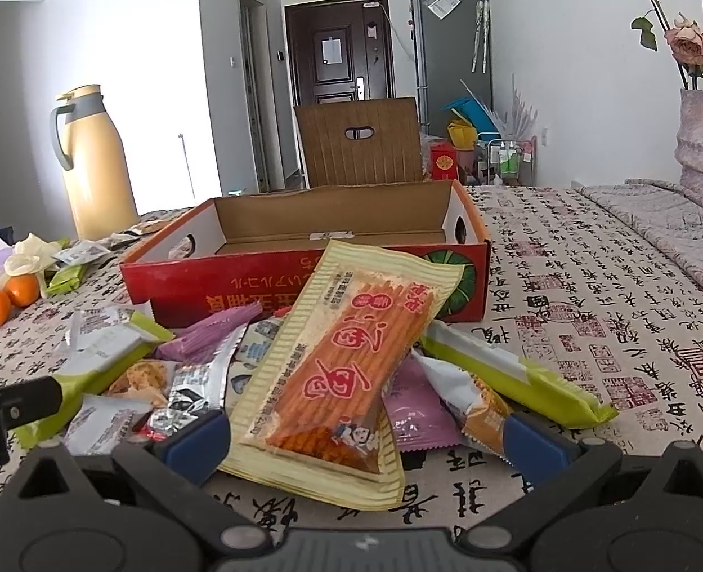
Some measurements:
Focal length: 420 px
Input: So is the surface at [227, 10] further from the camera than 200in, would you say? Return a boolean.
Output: False
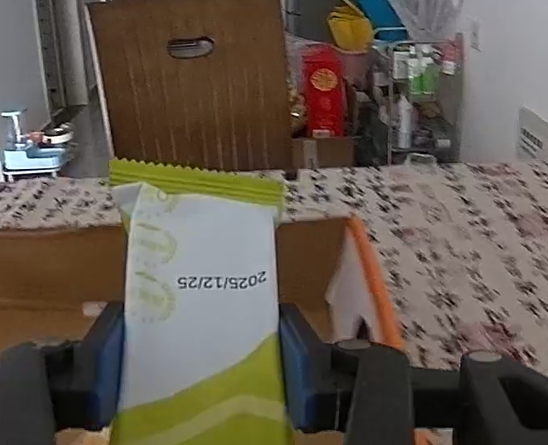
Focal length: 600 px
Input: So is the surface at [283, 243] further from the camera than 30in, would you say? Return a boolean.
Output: False
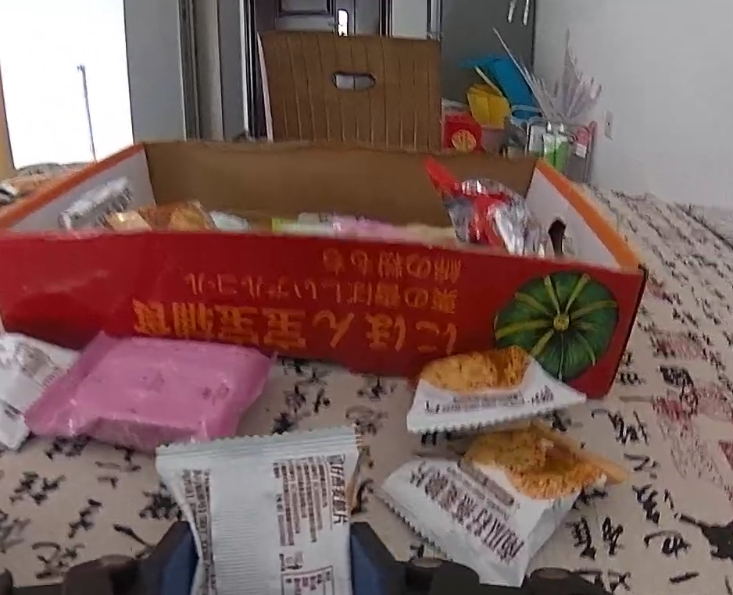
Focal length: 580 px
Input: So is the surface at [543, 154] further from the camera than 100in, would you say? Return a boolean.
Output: False
